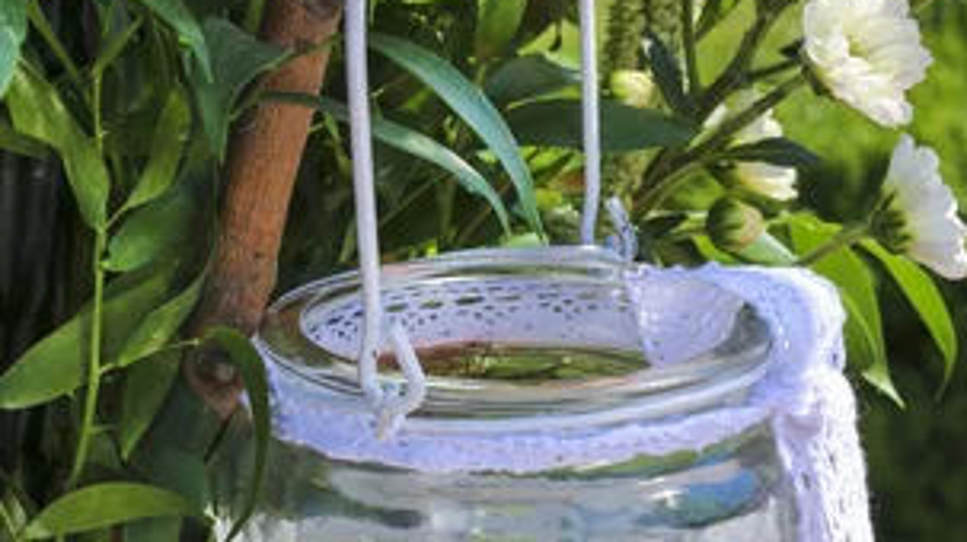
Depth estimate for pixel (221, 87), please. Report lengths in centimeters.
69.8 centimeters, roughly.
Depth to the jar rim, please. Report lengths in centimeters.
67.5 centimeters, roughly.
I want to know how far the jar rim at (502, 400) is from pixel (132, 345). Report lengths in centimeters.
About 8.0 centimeters apart.
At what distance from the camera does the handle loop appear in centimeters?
Around 66.8 centimeters.
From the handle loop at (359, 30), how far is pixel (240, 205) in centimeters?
That's roughly 6.9 centimeters.
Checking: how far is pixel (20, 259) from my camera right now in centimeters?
Looks like 75.7 centimeters.
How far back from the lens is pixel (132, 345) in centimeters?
Roughly 71.9 centimeters.
